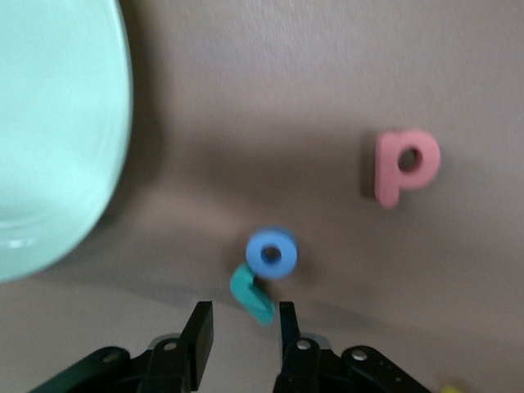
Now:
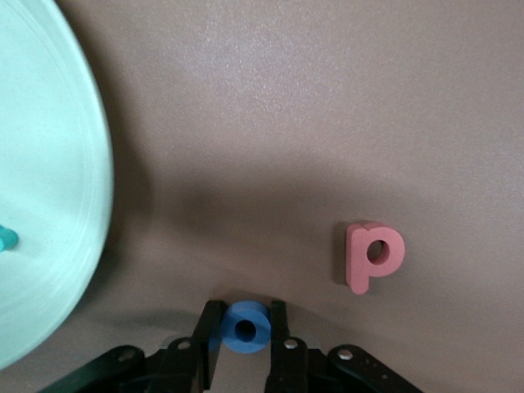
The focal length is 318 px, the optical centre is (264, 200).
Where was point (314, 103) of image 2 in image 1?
out of view
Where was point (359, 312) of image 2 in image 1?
[388, 228]
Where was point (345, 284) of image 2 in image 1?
[374, 197]
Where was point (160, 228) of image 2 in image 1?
[179, 140]
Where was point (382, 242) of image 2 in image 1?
[415, 149]
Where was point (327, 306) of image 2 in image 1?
[353, 222]
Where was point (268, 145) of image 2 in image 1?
[288, 43]
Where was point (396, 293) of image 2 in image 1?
[430, 208]
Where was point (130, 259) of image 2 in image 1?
[153, 174]
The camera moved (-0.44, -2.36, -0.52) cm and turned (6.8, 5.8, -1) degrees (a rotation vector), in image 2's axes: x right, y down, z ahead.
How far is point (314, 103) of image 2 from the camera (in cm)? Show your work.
In image 1: out of view, so can't triangulate
Depth ≈ 13.6 cm
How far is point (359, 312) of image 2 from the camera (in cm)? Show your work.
In image 1: (388, 228)
Lens distortion: small
With the camera's turn undone = (388, 228) rotated by (-6.8, -5.8, 1) degrees = (353, 267)
Disparity in y = 267 − 312 = -45 px
Pixels from centre = 267 − 200 = 67 px
Depth = (focal length × move down − pixels from centre × move ahead) / disparity = (318 × (-2.36) − 67 × (-0.52)) / (-45) = (-750.48 − (-34.84)) / (-45) = -715.64 / (-45) = 15.9 cm
